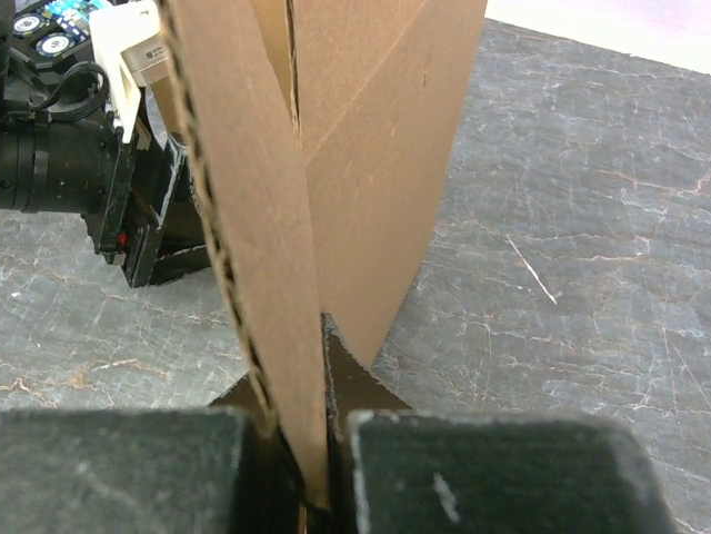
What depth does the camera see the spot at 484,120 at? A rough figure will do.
48 cm
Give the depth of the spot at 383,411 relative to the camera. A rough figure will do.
8 cm
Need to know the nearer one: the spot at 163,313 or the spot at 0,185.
the spot at 0,185
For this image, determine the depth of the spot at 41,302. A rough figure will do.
37 cm
